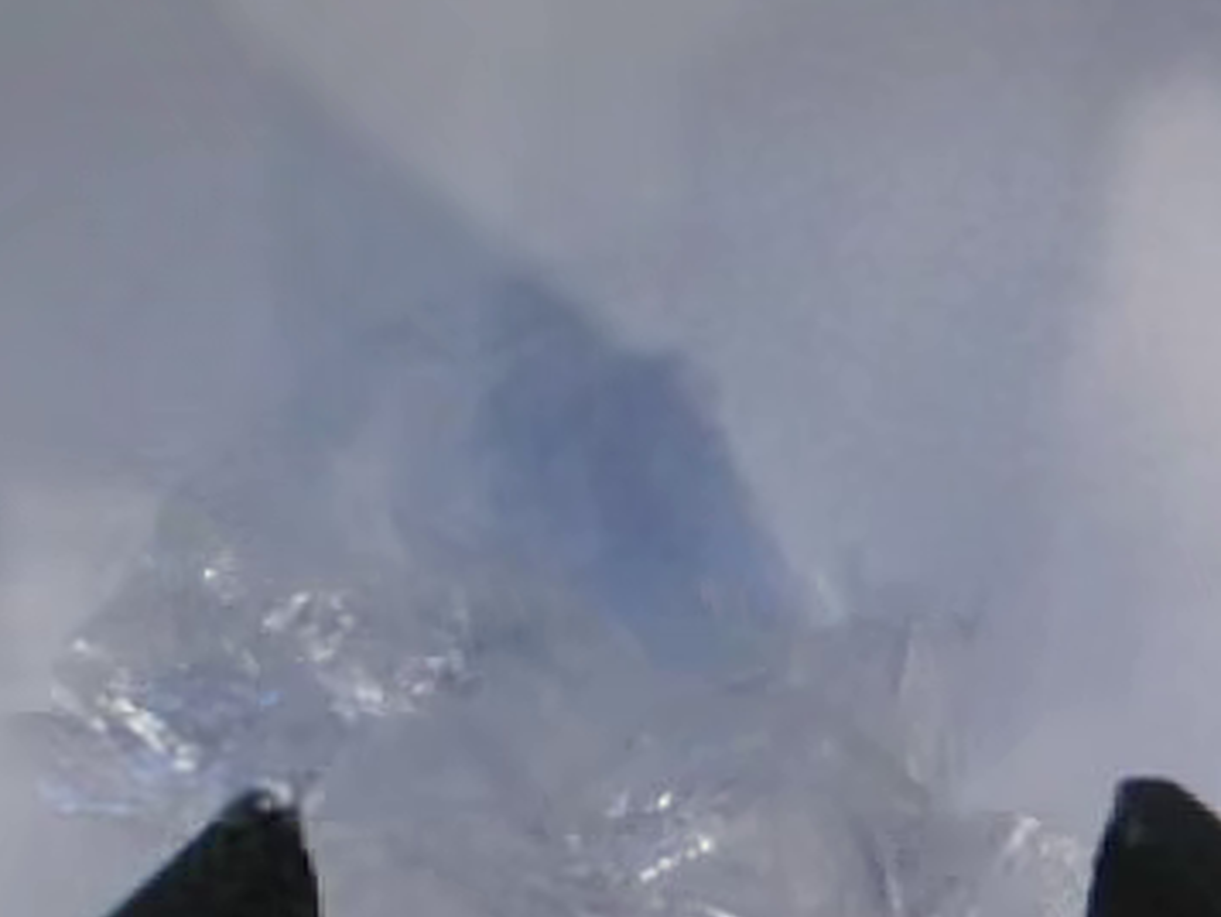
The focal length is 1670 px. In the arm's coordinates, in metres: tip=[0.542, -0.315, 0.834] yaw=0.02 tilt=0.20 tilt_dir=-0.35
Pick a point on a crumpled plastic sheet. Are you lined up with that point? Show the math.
Crumpled plastic sheet: at (589, 836)
Spot straight below the gripper: (609, 564)
Offset right in the picture: about -0.004 m
Offset up in the picture: about -0.029 m
Picture right, in the arm's axes = (cos(yaw), sin(yaw)) = (cos(0.02), sin(0.02)) = (1.000, 0.020)
Picture up, in the arm's axes = (-sin(yaw), cos(yaw)) = (-0.020, 1.000)
Move = offset right * picture right + offset up * picture up = -0.004 * (1.000, 0.020) + (-0.029) * (-0.020, 1.000) = (-0.003, -0.029) m
Target = tip + move = (0.542, -0.315) + (-0.003, -0.029) = (0.539, -0.344) m
Distance to move = sqrt((-0.003)^2 + (-0.029)^2) = 0.029 m
Lined up (within 0.02 m)? 0.029 >= 0.02, so no
